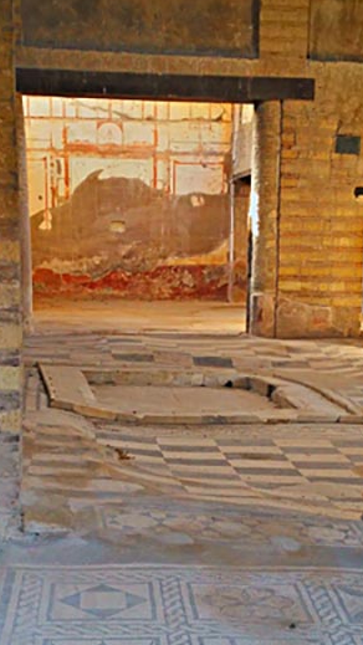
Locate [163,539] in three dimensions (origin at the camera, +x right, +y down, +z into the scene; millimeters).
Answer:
(-73, 864, 4017)

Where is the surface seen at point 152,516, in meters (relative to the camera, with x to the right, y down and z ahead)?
(-0.13, 0.84, 4.38)

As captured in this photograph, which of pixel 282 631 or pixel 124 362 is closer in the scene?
pixel 282 631

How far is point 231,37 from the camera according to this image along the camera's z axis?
11692 millimetres

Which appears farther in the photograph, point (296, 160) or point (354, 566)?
point (296, 160)

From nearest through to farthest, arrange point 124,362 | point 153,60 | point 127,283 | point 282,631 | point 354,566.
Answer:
point 282,631, point 354,566, point 124,362, point 153,60, point 127,283

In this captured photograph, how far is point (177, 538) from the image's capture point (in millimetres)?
4042

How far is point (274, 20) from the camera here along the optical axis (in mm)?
11677

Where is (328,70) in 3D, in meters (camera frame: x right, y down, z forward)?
(1.68, -2.85, 11.93)

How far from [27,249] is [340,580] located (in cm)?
955

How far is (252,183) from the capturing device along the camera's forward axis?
40.6 feet

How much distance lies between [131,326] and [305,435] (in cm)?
644

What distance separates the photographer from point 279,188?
12011 millimetres

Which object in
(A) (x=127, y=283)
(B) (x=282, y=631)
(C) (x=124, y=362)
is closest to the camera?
(B) (x=282, y=631)

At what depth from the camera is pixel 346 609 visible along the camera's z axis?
331cm

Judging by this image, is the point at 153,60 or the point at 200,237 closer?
the point at 153,60

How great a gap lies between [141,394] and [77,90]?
4486 millimetres

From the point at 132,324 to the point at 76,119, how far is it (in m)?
5.21

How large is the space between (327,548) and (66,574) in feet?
3.50

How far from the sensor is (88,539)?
156 inches

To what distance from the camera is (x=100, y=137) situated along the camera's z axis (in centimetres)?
1724

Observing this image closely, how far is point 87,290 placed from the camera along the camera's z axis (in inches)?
696

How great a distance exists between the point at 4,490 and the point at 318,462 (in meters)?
2.44
